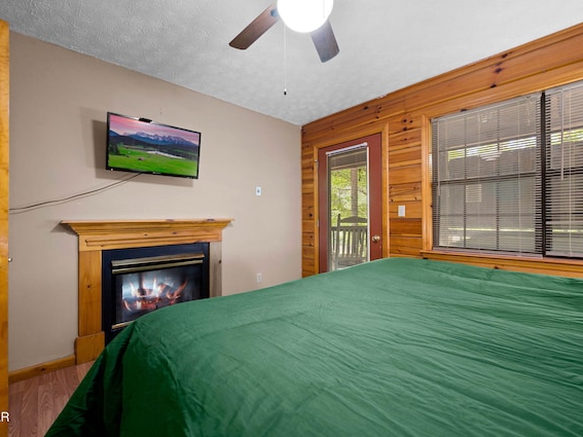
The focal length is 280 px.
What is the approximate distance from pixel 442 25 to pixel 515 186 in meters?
1.41

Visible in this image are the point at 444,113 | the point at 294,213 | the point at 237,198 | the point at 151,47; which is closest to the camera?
the point at 151,47

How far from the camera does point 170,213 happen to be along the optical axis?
9.18ft

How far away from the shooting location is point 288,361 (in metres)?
0.69

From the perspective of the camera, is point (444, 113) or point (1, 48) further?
point (444, 113)

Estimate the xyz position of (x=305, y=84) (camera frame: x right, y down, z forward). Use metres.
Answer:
(0.14, -1.35, 2.84)

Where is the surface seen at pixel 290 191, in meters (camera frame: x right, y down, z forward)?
(-0.02, -0.37, 3.93)

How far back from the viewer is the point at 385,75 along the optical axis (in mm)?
2680

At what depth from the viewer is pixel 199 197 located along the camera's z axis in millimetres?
3009

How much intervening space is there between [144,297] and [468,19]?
344 cm

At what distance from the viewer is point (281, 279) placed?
3805 mm

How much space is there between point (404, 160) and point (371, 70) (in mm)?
958

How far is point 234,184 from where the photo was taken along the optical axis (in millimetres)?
3304

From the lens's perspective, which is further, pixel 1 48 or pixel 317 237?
pixel 317 237

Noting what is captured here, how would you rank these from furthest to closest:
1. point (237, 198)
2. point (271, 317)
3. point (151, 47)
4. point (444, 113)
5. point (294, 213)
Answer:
1. point (294, 213)
2. point (237, 198)
3. point (444, 113)
4. point (151, 47)
5. point (271, 317)

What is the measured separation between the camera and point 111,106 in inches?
96.5

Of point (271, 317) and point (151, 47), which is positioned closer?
point (271, 317)

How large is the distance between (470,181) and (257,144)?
236cm

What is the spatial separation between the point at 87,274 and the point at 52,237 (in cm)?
38

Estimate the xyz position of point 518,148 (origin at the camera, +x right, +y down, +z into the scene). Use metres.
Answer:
(1.89, -0.58, 2.33)

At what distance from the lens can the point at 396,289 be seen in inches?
53.4

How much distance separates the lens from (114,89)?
2.47 meters

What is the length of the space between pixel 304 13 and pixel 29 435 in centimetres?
266
